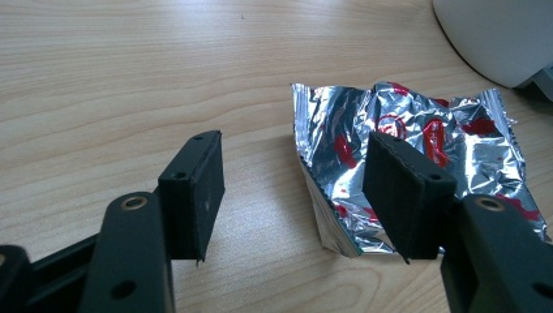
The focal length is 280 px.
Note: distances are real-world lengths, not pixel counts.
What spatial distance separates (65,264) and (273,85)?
0.513ft

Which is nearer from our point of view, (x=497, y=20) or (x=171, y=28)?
(x=171, y=28)

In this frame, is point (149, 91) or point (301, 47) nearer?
point (149, 91)

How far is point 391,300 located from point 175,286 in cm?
10.0

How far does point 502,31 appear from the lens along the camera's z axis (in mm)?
242

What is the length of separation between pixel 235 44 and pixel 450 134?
16.0 centimetres

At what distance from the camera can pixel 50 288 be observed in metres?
0.06

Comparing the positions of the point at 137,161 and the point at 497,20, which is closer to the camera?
the point at 137,161

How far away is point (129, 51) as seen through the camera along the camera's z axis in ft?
0.60

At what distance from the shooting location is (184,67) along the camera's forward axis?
185mm

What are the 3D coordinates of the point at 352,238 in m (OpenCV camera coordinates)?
(0.033, 0.035, 0.121)

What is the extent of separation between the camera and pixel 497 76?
0.26 metres

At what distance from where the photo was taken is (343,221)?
13.4 cm

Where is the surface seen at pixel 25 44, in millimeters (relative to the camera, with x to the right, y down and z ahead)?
(-149, -66, 166)

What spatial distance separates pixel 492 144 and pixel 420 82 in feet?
0.27

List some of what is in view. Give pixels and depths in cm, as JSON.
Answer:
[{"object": "foil packet", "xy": [448, 137], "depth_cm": 17.9}]

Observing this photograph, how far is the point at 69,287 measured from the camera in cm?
6.3

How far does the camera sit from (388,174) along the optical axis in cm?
9.2
